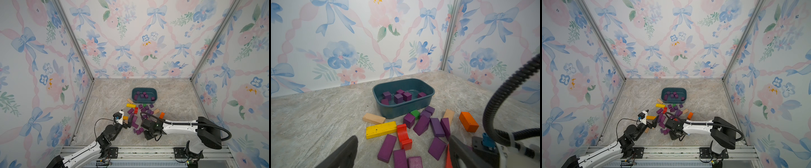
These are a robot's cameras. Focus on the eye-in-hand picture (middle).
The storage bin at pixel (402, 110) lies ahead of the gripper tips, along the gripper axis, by 0.195 m.
